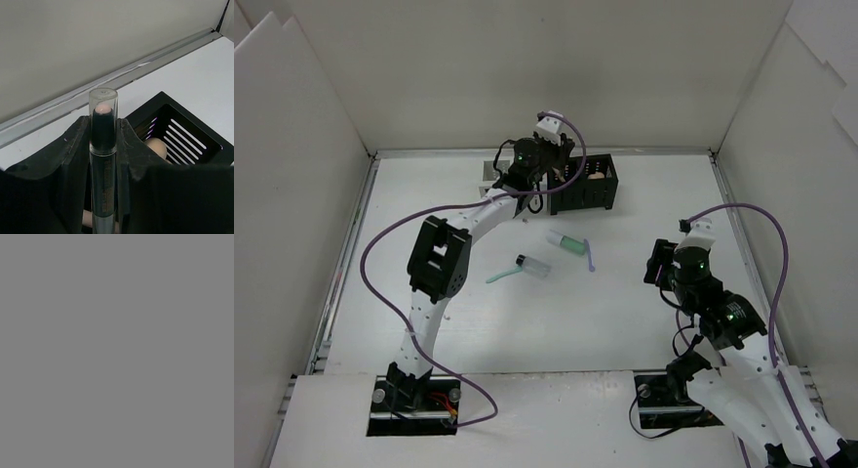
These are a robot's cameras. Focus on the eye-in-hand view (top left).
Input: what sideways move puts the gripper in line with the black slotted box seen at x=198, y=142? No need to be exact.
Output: 0.10m right.
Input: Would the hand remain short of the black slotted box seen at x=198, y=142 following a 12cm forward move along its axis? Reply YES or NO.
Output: NO.
